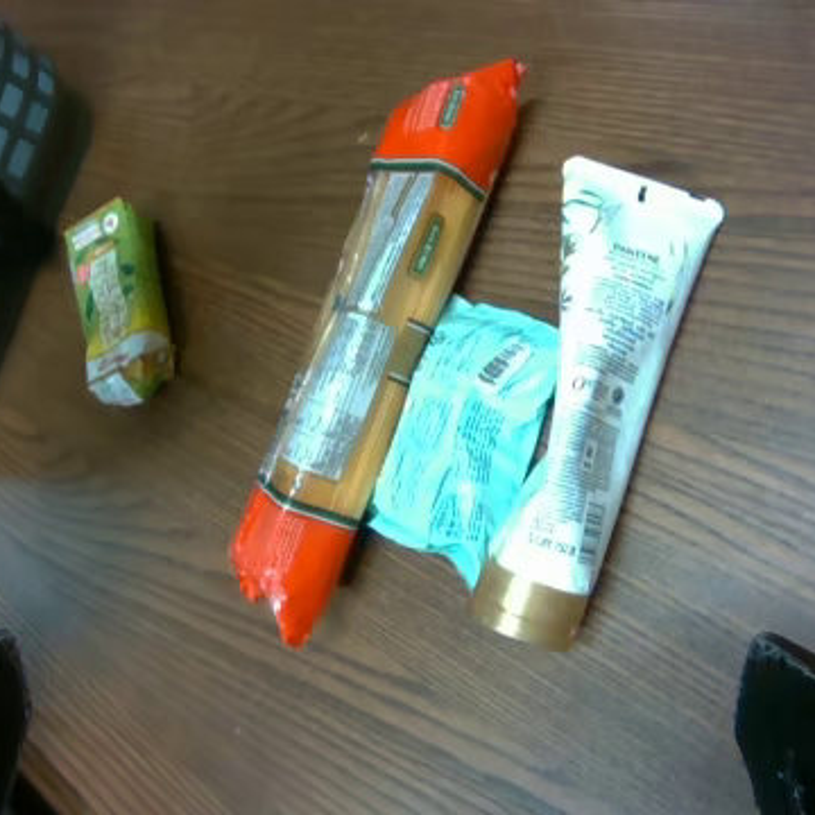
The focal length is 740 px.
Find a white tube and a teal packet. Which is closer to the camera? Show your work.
White tube: at (639, 227), depth: about 31.6 cm
Teal packet: at (483, 383), depth: about 34.8 cm
Comparison: 31.6 < 34.8
Closer to the camera: white tube
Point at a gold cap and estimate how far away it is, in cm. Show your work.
Pixel: (528, 610)
Edges: (475, 588), (575, 626)
Span in the image = sqrt((575 - 475)^2 + (626 - 588)^2) = 107 px
Physical span: about 4.4 cm
Distance = focal length * physical span / span in the image = 740 * 4.4 / 107 = 30.4 cm
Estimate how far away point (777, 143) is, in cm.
33.1
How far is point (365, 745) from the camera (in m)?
0.371
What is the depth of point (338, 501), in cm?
35.7
